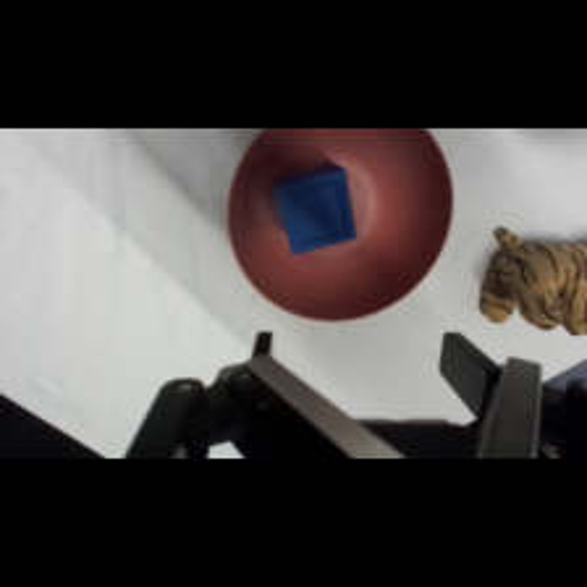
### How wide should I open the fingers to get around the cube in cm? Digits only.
6.1

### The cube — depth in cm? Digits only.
27.6

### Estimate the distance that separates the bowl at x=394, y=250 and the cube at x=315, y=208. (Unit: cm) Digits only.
8.4

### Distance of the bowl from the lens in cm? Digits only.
29.6

